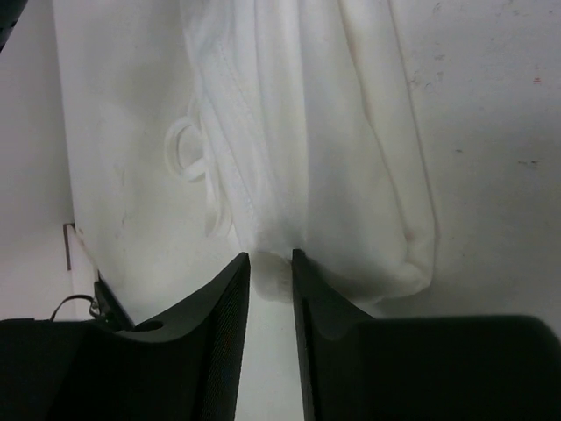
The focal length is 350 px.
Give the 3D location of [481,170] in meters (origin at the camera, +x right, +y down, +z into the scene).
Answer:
(0.056, -0.012, 0.095)

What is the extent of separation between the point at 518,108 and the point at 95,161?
0.44 metres

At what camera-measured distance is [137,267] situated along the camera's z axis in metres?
0.35

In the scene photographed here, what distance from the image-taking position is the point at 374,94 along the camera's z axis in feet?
0.38

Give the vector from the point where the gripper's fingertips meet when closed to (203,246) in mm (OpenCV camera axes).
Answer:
(-47, 3, 81)

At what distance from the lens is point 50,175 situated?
1.982 ft

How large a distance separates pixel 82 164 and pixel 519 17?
1.706ft

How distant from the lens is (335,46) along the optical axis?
0.12 m

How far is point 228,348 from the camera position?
9.8 cm

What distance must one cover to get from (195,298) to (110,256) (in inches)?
15.26

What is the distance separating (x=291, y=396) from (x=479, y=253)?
0.418 feet

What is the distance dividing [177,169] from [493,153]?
0.660ft

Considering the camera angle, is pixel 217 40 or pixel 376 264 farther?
pixel 217 40

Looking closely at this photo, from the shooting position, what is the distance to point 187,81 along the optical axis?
0.21 meters

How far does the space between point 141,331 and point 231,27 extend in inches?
5.81

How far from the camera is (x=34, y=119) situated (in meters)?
0.57

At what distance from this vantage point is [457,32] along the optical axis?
95mm

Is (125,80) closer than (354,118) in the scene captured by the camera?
No

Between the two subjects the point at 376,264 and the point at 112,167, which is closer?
the point at 376,264

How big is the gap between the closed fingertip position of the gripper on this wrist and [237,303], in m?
0.04

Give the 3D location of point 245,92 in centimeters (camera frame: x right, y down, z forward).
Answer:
(-1.7, -5.8, 16.4)

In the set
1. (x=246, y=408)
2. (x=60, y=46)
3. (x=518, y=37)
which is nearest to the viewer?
(x=518, y=37)

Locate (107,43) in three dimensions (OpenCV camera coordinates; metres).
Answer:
(-0.166, -0.162, 0.325)

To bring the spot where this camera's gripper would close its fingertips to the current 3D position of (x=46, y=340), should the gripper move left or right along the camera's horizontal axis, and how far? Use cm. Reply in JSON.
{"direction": "left", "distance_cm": 1.8}

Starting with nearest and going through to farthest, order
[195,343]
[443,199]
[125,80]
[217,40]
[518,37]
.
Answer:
[195,343] → [518,37] → [443,199] → [217,40] → [125,80]

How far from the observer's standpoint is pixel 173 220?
264 millimetres

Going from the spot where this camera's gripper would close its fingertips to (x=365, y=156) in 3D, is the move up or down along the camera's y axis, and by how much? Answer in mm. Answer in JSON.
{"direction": "up", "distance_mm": 39}
